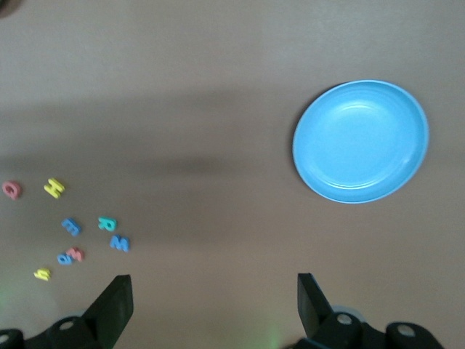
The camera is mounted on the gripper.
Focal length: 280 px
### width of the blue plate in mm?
198 millimeters

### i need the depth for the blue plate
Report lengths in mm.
451 millimeters

